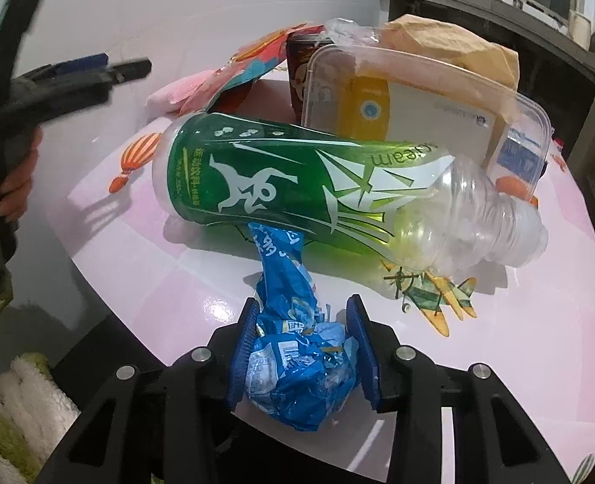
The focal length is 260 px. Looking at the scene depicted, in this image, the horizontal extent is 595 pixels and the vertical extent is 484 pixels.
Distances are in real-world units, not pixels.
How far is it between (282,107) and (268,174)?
0.688 feet

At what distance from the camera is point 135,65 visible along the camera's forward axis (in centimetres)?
15.0

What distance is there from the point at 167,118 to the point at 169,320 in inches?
11.09

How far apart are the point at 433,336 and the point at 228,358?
10.8cm

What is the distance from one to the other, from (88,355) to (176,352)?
0.273 feet

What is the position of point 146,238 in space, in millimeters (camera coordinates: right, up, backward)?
(-113, 2, -174)

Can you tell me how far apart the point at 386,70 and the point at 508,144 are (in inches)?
6.64

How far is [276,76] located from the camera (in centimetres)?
35.7

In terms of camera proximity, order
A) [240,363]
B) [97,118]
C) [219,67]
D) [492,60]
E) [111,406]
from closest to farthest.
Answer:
[111,406] → [240,363] → [492,60] → [97,118] → [219,67]

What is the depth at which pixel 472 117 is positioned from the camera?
0.15m

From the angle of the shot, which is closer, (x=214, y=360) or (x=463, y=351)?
(x=214, y=360)

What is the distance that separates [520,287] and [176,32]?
53.0cm

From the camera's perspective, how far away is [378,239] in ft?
0.39

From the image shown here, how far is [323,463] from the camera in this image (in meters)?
0.09

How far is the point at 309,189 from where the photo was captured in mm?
118

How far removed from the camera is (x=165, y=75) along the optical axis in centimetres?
32.2

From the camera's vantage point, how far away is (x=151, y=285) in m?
0.15

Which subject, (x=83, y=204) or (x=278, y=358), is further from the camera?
(x=83, y=204)

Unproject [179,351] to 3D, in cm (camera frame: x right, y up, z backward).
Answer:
(-6.5, -6.0, -12.5)

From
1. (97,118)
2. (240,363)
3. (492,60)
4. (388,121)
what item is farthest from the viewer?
(97,118)

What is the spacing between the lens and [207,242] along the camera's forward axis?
16.9 cm

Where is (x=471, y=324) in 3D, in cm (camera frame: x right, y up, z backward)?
(10.2, -4.8, -12.5)
